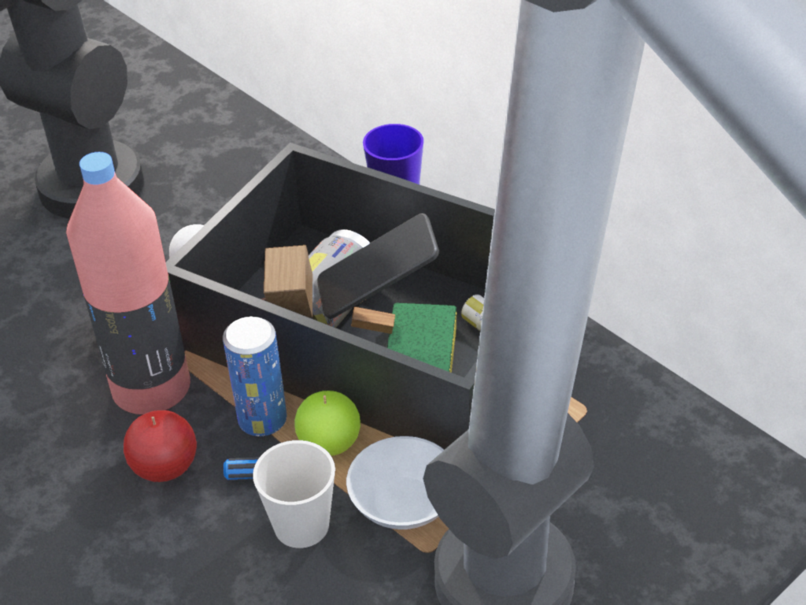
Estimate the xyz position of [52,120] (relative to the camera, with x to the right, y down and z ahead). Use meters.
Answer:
(-0.434, -0.224, 1.552)

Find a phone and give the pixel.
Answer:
(377,265)

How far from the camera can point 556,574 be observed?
116.7 centimetres

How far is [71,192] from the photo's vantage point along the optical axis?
161.0cm

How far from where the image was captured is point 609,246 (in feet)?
5.929

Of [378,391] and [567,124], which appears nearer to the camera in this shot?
[567,124]

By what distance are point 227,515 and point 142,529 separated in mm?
86

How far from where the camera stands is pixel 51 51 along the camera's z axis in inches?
58.19

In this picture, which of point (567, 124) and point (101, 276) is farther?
point (101, 276)

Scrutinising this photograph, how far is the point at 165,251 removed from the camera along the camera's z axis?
1573mm

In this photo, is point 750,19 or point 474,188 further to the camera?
point 474,188

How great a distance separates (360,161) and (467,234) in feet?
2.583

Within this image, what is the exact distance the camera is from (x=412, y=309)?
1.426 meters

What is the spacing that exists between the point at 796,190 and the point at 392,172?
0.877 metres

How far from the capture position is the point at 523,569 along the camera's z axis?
44.32 inches

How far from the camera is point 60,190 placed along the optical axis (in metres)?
1.614

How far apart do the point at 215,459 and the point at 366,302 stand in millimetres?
278

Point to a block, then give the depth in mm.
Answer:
(373, 320), 1392 mm

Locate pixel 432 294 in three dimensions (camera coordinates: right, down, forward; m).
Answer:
(0.035, -0.010, 1.495)
